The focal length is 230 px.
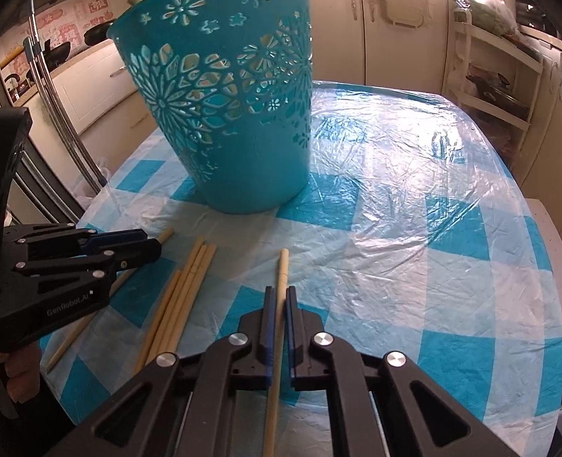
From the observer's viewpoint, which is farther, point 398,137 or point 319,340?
point 398,137

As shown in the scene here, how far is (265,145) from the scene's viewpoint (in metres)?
0.130

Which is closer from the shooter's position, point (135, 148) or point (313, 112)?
point (313, 112)

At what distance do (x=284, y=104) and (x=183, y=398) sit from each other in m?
0.145

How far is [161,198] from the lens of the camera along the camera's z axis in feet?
0.675

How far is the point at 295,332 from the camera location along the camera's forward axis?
3.27 inches

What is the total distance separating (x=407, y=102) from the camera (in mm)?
261

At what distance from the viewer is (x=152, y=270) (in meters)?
0.155

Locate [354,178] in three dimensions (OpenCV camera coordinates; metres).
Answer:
(0.061, -0.042, 0.182)

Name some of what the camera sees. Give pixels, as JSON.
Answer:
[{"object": "metal-handled appliance", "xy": [56, 118]}, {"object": "white shelf rack", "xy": [500, 80]}]

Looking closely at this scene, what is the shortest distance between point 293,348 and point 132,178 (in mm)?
275

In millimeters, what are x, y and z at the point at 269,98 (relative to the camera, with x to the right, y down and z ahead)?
(-6, -68, 107)

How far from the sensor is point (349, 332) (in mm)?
110

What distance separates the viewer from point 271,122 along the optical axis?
12.0 cm

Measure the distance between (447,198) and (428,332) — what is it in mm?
114

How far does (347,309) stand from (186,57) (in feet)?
0.496

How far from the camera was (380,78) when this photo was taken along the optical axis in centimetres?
82.0
